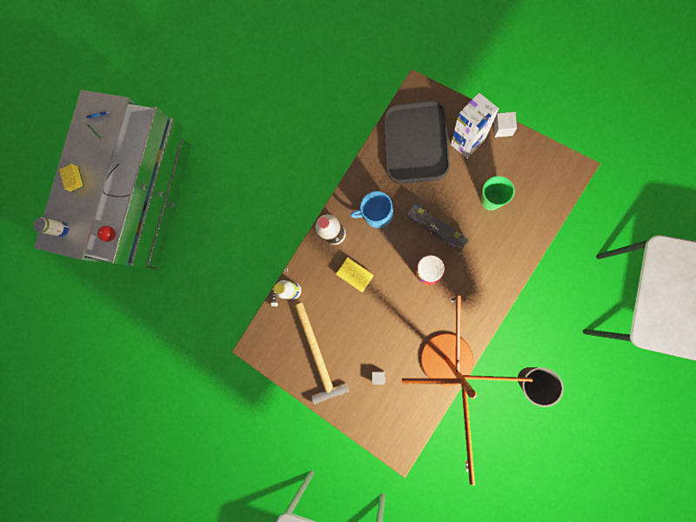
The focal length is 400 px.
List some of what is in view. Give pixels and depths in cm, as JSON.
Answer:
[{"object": "cup", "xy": [497, 192], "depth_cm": 117.4}, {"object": "bottle", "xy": [330, 229], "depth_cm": 110.4}, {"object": "tray", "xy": [417, 142], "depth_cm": 123.6}]

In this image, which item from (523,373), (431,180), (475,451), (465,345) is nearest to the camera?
(523,373)

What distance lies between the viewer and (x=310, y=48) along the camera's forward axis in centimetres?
234.5

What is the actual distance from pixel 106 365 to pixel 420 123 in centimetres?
221.7

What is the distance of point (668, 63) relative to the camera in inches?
79.82

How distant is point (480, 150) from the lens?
120.6 cm

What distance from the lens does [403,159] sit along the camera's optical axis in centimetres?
123.7

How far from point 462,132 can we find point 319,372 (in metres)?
0.801

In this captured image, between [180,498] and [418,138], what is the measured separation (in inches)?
87.43

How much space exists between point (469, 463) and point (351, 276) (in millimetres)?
607

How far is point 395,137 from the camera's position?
1.248 metres

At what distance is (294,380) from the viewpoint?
1.212 meters

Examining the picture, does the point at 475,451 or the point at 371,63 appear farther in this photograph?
the point at 371,63

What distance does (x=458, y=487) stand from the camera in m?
1.949

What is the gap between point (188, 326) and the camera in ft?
7.417

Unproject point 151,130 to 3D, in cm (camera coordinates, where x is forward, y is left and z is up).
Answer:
(184.1, 91.3, 60.9)

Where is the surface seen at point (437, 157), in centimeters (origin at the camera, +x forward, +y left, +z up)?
(122.1, -27.5, 32.1)

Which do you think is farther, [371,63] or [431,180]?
[371,63]
